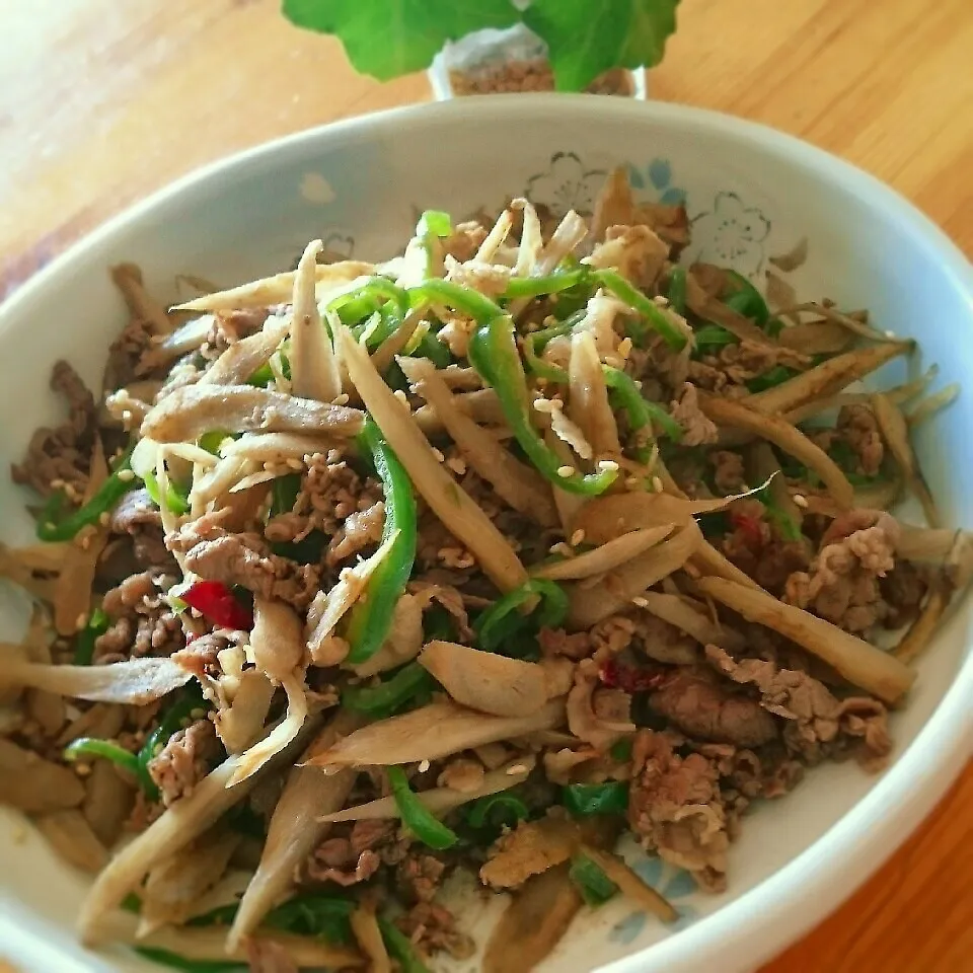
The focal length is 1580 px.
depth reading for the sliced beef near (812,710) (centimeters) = 31.4
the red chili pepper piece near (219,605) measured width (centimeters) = 0.8
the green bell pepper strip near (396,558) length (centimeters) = 4.6
